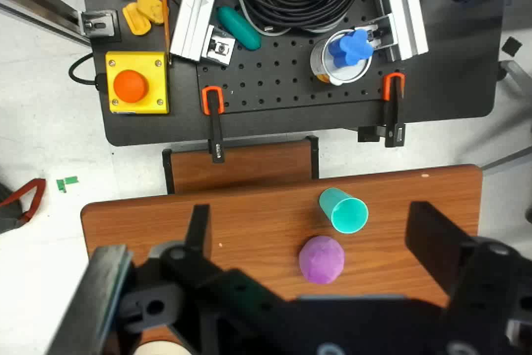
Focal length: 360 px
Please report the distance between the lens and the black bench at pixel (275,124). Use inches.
Approx. 22 in
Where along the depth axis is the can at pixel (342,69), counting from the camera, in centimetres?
Approx. 47 cm
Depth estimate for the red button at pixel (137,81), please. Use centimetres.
Approx. 43 cm
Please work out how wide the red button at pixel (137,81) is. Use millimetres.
Approx. 38 mm
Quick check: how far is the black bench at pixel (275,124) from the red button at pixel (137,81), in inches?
Approx. 8 in
